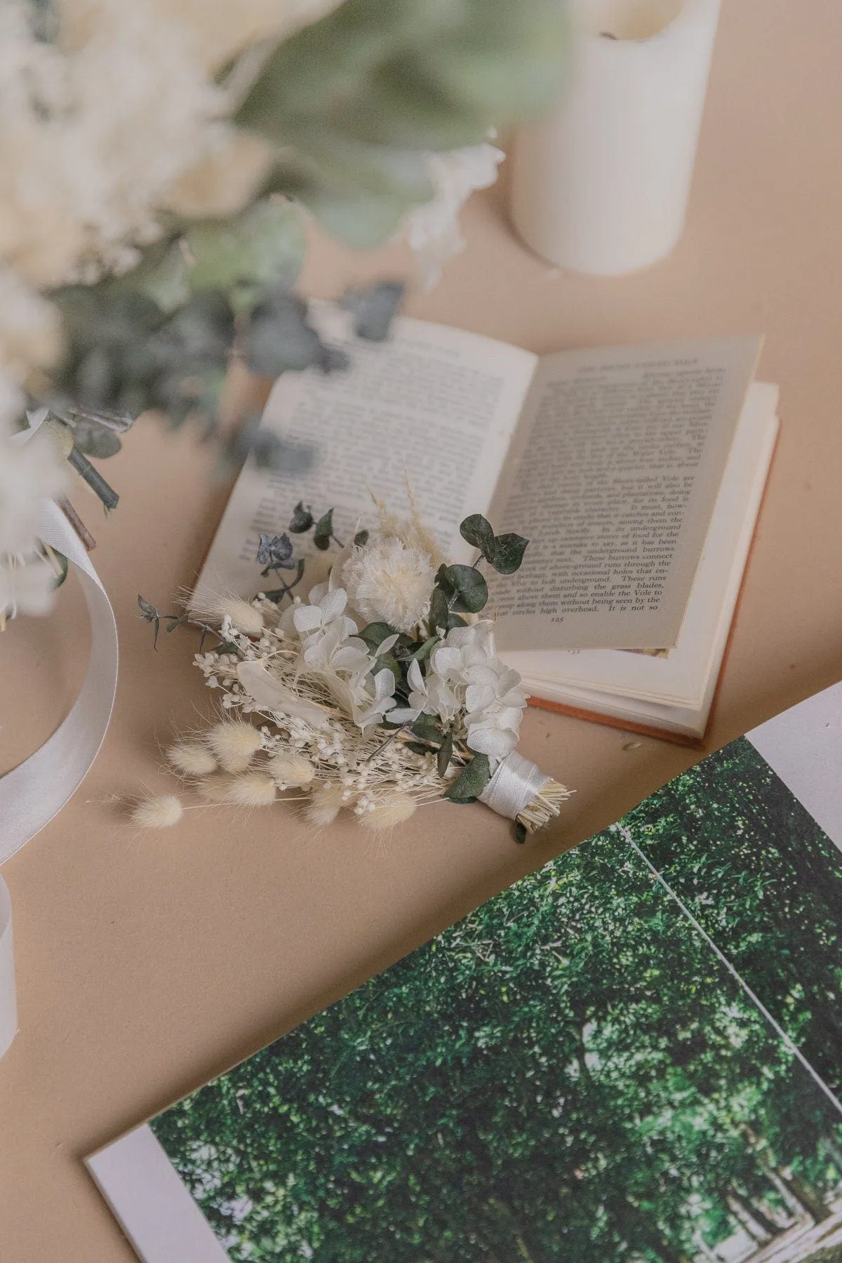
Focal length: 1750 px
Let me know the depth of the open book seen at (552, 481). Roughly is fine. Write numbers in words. Twenty-nine inches.
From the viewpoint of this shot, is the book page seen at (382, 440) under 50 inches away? Yes.
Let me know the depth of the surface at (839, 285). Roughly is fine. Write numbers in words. Thirty-two inches.
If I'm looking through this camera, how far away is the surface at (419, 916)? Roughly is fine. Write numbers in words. Twenty-six inches.
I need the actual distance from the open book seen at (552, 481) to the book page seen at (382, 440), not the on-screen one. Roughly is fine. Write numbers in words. Three inches.
